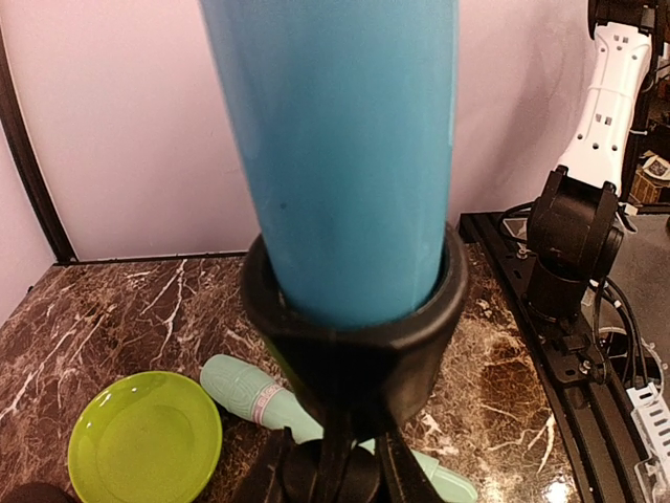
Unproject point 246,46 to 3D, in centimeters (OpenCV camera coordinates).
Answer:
(-0.9, -2.2, 3.4)

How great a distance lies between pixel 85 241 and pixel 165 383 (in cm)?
44.2

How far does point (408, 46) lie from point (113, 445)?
1.132ft

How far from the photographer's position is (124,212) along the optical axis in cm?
54.0

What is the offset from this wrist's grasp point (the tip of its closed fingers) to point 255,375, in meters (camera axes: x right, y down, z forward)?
(-0.058, 0.044, 0.180)

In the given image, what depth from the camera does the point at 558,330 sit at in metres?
0.304

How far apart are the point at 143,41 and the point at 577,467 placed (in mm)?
664

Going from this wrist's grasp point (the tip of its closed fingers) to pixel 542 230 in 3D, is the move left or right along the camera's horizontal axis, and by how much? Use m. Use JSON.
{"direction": "right", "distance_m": 0.180}

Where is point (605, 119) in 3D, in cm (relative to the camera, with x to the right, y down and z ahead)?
(24.9, -11.8, 23.7)

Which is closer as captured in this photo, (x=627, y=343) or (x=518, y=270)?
(x=627, y=343)

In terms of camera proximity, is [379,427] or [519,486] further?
[519,486]

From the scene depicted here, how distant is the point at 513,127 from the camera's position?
0.442m

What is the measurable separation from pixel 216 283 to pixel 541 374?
1.252 feet

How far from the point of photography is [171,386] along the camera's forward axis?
0.966 feet

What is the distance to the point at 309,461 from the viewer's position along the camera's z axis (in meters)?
0.071

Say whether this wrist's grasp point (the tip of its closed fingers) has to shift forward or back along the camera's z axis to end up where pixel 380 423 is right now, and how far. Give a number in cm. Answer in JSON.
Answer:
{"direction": "back", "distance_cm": 2.4}

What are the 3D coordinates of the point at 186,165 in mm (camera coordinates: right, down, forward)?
(-205, -130, 493)

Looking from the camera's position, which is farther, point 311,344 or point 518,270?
point 518,270

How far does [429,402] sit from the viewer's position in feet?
0.902

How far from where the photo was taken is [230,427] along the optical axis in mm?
273

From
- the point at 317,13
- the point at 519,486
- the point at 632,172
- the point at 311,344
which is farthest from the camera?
the point at 632,172

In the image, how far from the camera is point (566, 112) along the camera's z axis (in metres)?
0.423

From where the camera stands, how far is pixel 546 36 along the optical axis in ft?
1.186

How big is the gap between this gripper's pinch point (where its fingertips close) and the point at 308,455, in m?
0.022

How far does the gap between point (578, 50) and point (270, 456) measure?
58.0 centimetres

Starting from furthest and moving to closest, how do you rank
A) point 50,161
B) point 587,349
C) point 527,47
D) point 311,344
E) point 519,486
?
1. point 50,161
2. point 527,47
3. point 587,349
4. point 519,486
5. point 311,344

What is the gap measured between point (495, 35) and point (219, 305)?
487 millimetres
